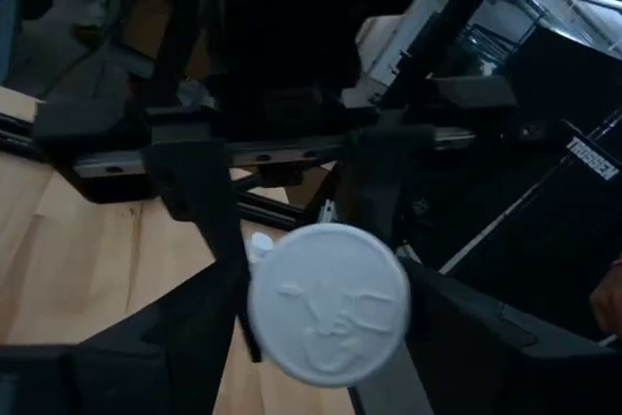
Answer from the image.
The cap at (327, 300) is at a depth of 98 mm.
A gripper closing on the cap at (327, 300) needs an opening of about 41 mm.
